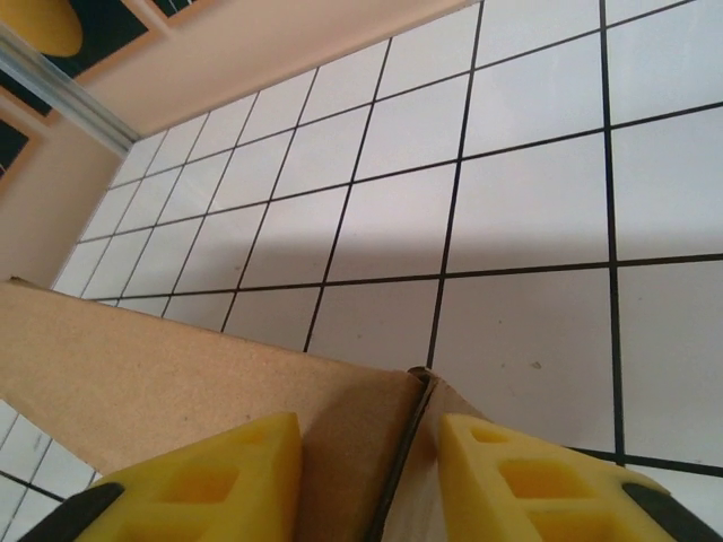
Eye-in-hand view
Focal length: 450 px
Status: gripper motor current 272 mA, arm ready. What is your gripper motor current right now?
My gripper motor current is 272 mA.

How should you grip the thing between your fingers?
Gently, so it doesn't get crushed

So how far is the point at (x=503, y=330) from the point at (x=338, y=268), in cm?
Around 14.2 centimeters

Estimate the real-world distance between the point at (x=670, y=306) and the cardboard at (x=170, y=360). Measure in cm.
Around 22.6 centimeters

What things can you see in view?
Cardboard, white tiles with dark lines, yellow gripper fingers, a pale wall

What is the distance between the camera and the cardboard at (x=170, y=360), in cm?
Around 14.5 centimeters

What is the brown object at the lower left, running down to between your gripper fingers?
A piece of cardboard, likely a box

